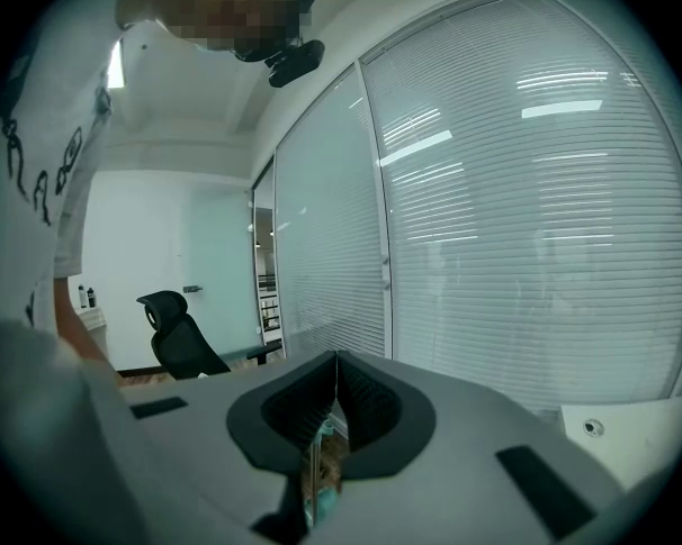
1. What's the depth to the spot at (x=249, y=278) in m?
Around 2.09 meters.
2. Relative to the spot at (x=451, y=244), how far back does the spot at (x=187, y=230) sit in m?
Around 1.14 meters deeper.
3. Now determine: the spot at (x=330, y=156) or the spot at (x=214, y=154), which is farther from the camera?
The spot at (x=214, y=154) is further away.
4. How far away from the viewer does the spot at (x=256, y=241) sit in m?
Close to 2.15 meters.
5. What's the depth of the spot at (x=278, y=263) in this frame in m?
Depth: 1.41 meters.
6. I'd like to know the distance between the spot at (x=187, y=230) and the spot at (x=330, y=156). [m]
Best guess: 1.94 meters.
